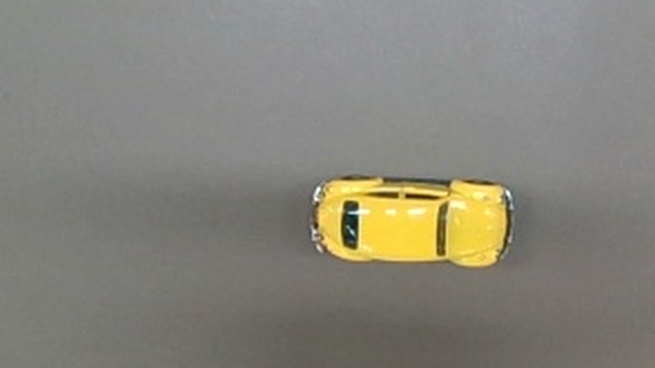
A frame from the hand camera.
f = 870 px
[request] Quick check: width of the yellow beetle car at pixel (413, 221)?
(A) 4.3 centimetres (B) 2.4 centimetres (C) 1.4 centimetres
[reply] (A) 4.3 centimetres
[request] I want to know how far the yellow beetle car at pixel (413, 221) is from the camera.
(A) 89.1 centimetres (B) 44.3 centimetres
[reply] (B) 44.3 centimetres
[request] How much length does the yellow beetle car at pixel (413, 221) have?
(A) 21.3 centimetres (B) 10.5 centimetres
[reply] (B) 10.5 centimetres
